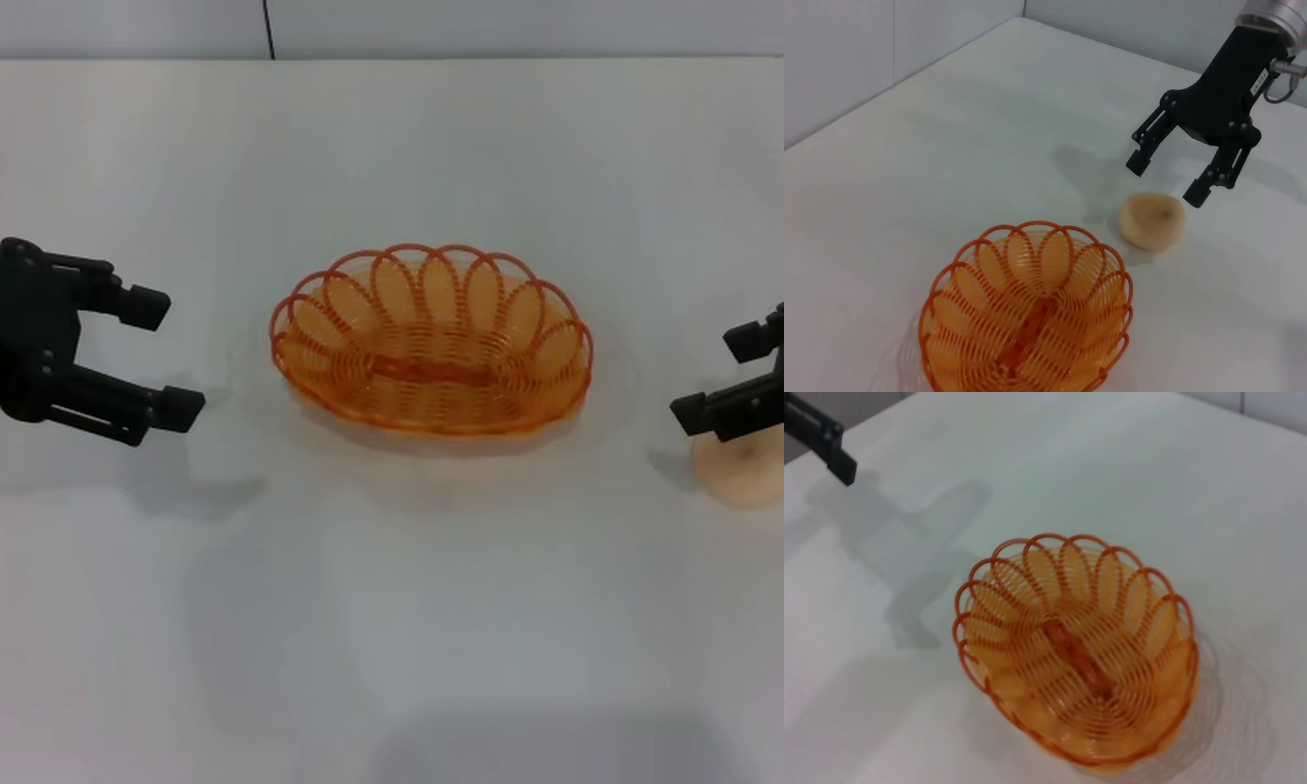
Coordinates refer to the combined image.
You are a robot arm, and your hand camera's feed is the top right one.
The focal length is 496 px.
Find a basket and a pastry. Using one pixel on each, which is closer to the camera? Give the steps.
Basket: pixel (1030, 318), depth ~ 39.6 cm
Pastry: pixel (1153, 221), depth ~ 50.0 cm
Comparison: 39.6 < 50.0
Answer: basket
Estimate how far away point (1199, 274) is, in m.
0.475
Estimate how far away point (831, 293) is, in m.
0.377
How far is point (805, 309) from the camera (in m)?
0.362
